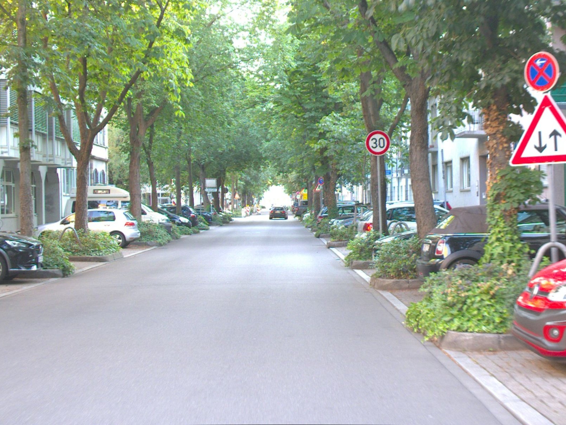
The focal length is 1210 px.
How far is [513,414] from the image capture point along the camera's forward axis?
8796 millimetres

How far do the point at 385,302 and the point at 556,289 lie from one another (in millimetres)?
8048

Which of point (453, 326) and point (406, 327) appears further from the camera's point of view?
point (406, 327)

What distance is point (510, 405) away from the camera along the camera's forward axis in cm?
916

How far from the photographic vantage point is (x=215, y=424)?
8277 mm

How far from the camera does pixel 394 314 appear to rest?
16508 mm

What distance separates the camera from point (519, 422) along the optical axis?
8.47 meters

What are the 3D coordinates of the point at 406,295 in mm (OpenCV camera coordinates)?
(2020, 1349, 19797)

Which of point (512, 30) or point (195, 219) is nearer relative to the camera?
point (512, 30)

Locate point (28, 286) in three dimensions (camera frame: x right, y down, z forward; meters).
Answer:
(-5.00, 1.43, 23.78)

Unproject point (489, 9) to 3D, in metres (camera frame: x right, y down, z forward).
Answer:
(2.25, -2.19, 13.15)

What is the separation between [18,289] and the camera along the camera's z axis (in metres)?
23.1

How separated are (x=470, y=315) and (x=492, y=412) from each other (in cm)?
375

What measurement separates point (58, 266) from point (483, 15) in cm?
1560

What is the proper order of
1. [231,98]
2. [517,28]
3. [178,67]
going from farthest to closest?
[231,98] > [178,67] > [517,28]

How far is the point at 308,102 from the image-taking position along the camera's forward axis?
182 feet

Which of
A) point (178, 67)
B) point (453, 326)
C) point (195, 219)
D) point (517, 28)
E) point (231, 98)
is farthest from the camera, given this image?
point (195, 219)

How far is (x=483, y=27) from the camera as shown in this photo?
524 inches

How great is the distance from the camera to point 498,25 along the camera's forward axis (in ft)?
46.8

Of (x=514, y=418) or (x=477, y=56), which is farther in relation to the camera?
(x=477, y=56)

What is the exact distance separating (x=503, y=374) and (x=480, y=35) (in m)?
4.37

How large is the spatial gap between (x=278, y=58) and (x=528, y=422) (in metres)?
42.3

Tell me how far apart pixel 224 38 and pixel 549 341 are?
36482mm
